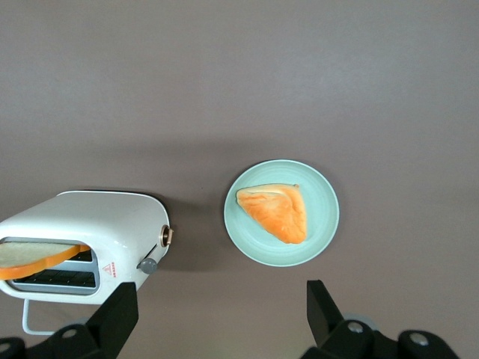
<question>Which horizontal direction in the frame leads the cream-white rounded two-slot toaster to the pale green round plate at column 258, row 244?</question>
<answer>right</answer>
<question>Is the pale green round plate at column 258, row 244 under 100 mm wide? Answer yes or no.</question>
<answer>no</answer>
